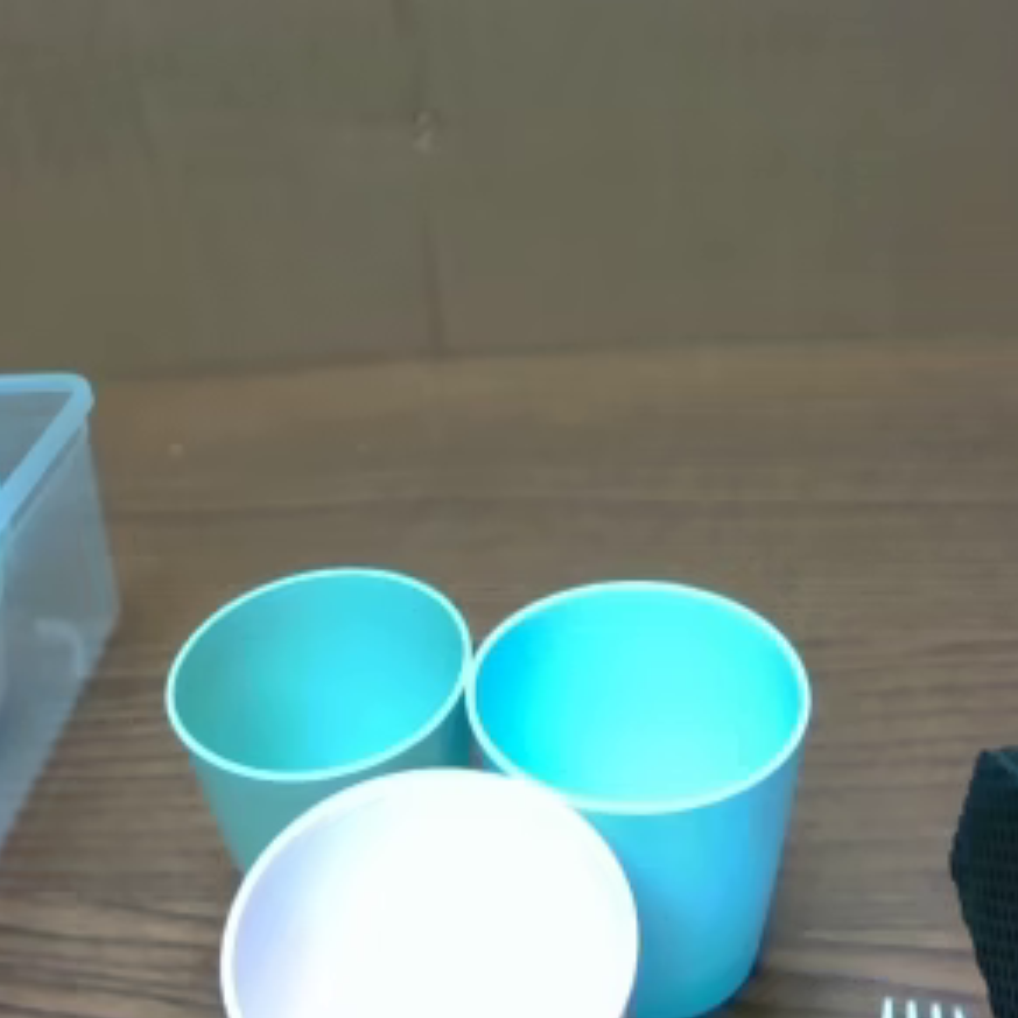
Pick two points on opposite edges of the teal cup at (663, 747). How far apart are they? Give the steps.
Real span: about 8.7 cm
Opposite edges: (574, 592), (765, 922)
Span in the image = sqrt((765 - 574)^2 + (922 - 592)^2) = 381 px
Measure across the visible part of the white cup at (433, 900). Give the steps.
Real span: about 7.4 cm
Opposite edges: (236, 900), (631, 900)
Span in the image = 631 - 236 = 395 px
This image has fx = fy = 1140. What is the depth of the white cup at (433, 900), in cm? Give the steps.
Distance = focal length * real span / span in the image = 1140 * 7.4 / 395 = 21.4 cm
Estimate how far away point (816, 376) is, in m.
0.57
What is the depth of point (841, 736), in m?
0.35
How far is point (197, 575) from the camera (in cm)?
47.7
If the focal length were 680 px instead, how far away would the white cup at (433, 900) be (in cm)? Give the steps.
Distance = focal length * real span / span in the image = 680 * 7.4 / 395 = 12.7 cm
